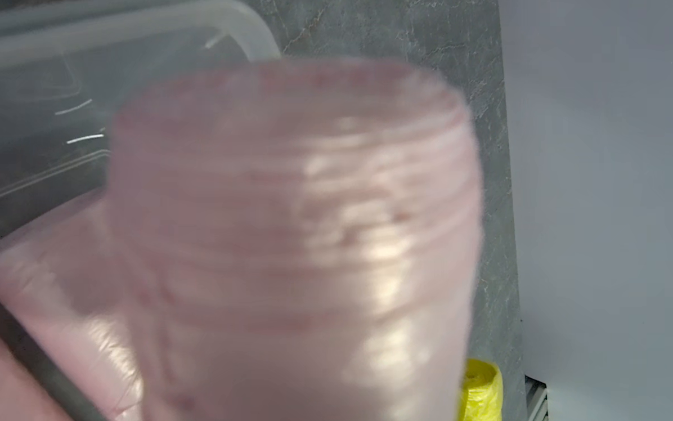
From the look of it, the surface at x=657, y=382 is 45.9cm from the camera.
The distance between the lens and the surface at x=56, y=120 is 13.5cm.
Between the surface at x=582, y=370 and the surface at x=44, y=190, the distance is 60.7cm.
From where the picture was taken, the surface at x=555, y=348 is about 52.0cm away.
The surface at x=582, y=370 sits 51.2cm from the camera.
From the look of it, the surface at x=70, y=143 is 13.8cm from the camera.
The distance between the lens and the surface at x=44, y=190 is 13.2cm.
As the crow flies, the surface at x=73, y=307 to the surface at x=555, y=348 is 57.3cm.
